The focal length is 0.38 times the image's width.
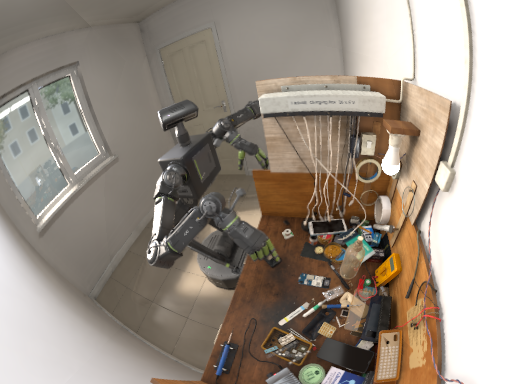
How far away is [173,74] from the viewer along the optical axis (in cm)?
199.4

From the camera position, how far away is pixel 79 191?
1321 millimetres

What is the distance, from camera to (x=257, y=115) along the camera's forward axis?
0.94m

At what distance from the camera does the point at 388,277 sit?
47.3 cm

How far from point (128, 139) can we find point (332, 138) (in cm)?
223.0

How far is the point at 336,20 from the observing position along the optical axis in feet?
3.98

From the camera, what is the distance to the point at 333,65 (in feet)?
5.03

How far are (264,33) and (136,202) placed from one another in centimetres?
240.3

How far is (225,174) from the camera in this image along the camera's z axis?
2.84 m

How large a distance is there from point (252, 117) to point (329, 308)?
865 mm

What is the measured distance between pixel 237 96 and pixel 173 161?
5.137 feet

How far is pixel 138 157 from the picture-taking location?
2.06 meters

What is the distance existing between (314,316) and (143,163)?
7.961ft

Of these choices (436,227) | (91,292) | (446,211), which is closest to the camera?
(446,211)

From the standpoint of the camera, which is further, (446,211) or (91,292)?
(91,292)

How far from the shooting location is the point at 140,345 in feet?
2.58

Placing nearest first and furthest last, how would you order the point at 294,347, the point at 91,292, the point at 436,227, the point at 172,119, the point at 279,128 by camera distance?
1. the point at 436,227
2. the point at 294,347
3. the point at 279,128
4. the point at 172,119
5. the point at 91,292

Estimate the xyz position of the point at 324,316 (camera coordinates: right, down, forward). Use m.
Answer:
(0.219, 0.397, 0.500)

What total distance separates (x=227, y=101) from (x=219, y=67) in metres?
0.43

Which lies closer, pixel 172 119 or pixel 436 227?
pixel 436 227

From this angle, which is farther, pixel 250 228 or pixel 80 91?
pixel 80 91

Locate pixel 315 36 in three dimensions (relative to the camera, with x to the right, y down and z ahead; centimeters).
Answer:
(58.0, -151.7, 139.0)

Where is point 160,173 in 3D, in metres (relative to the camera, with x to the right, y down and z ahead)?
(-1.332, -0.258, 2.458)
